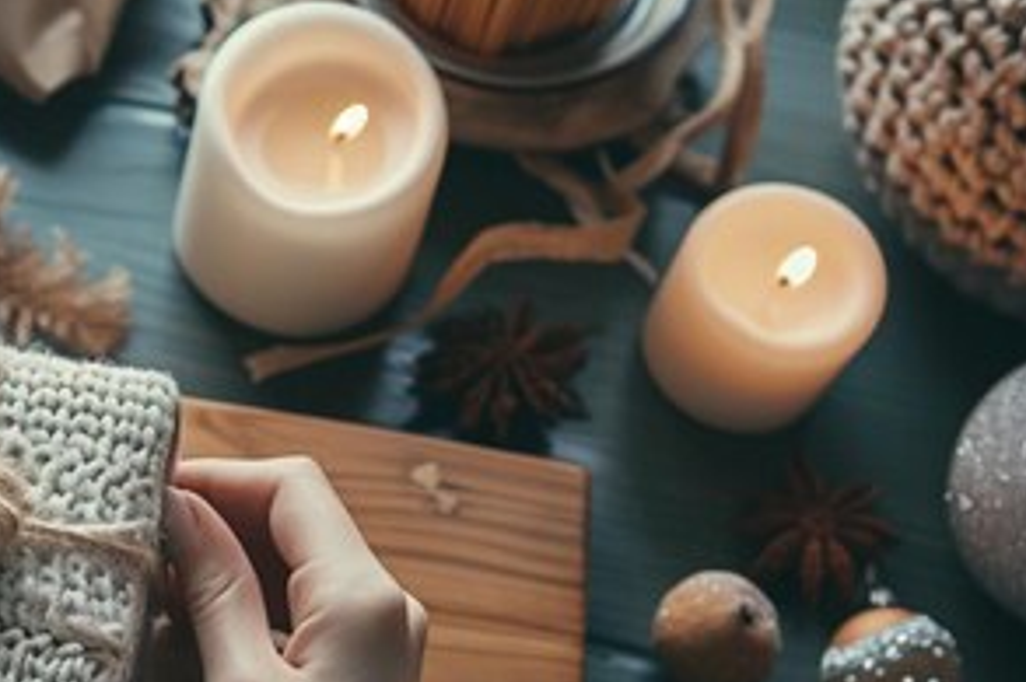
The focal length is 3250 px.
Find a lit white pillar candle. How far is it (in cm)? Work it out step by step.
Location: (309, 169)
Edge pixels: (267, 330), (348, 5)
Span in pixels = sqrt((348 - 267)**2 + (330 - 5)**2) = 335 px
True span ~ 10.1 cm
Depth = focal length * true span / span in pixels = 3250 * 10.1 / 335 = 98.0 cm
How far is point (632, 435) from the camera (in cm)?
102.1
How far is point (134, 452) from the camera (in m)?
0.84
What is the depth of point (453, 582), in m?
0.94
